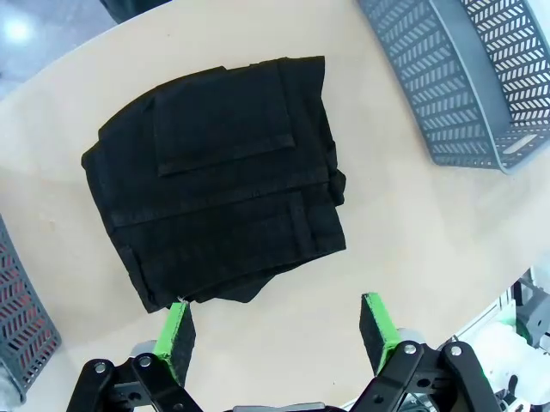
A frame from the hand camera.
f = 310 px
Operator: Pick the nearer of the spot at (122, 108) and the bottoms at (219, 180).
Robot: The bottoms at (219, 180)
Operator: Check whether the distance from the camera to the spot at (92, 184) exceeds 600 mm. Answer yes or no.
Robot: No
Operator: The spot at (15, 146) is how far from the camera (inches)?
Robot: About 11.4 in
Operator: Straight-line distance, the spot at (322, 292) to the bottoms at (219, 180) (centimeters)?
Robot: About 19.3 cm
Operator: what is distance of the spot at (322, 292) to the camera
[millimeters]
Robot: About 365 mm
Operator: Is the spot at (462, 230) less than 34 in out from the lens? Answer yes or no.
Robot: Yes
